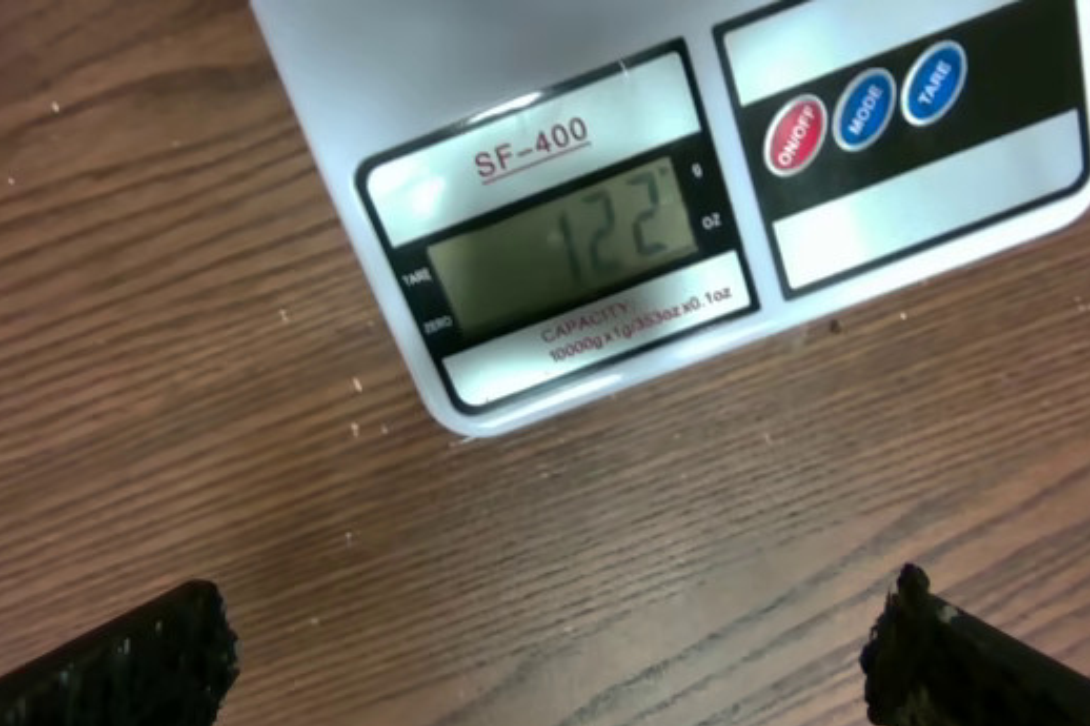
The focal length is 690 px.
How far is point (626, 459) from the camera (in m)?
0.166
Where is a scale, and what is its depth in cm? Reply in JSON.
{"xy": [440, 51], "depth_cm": 12.7}
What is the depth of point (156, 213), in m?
0.152
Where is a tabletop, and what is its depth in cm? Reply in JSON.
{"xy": [102, 316], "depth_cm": 15.5}
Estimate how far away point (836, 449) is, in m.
0.167
